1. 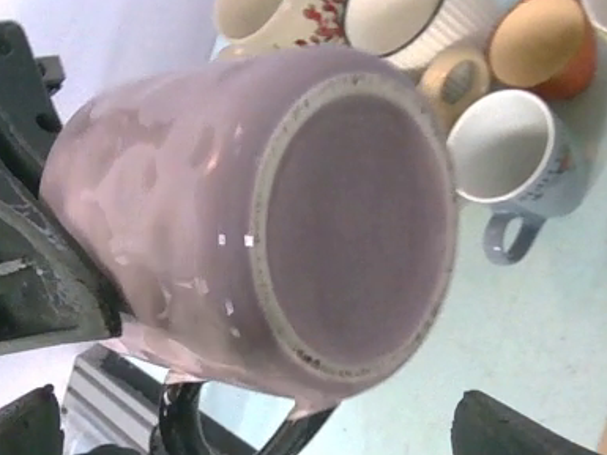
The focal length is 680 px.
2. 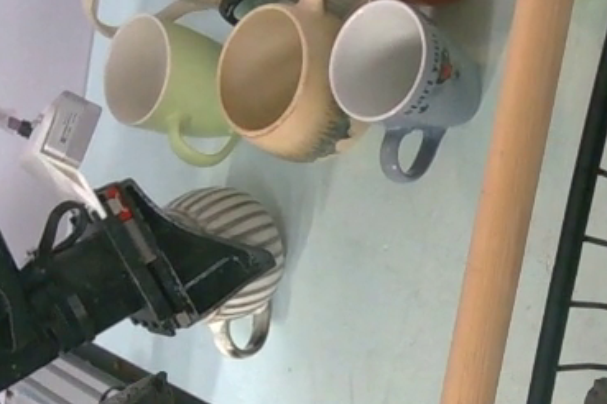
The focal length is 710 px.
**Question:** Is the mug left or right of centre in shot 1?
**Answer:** right

